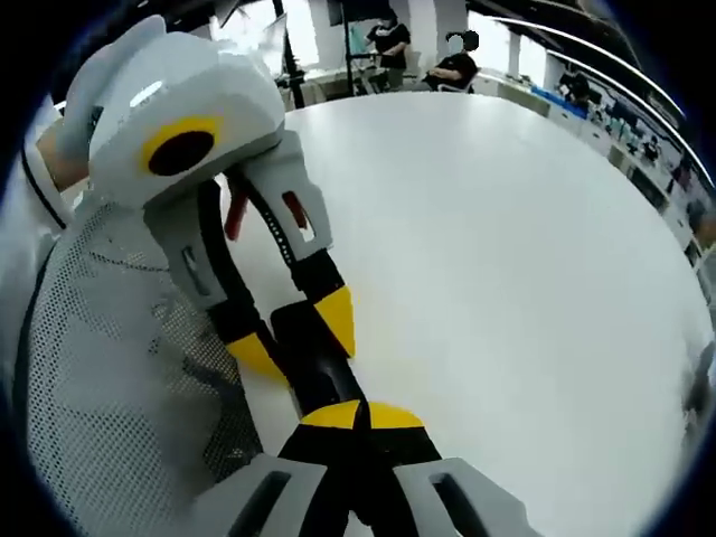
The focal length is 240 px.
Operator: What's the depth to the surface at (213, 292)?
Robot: Around 10.6 cm.
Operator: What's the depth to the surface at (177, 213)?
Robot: Around 8.7 cm.
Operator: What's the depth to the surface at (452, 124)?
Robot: Around 37.6 cm.
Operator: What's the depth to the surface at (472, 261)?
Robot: Around 18.4 cm.
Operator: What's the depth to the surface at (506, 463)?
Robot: Around 9.6 cm.
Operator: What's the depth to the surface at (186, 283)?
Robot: Around 10.0 cm.
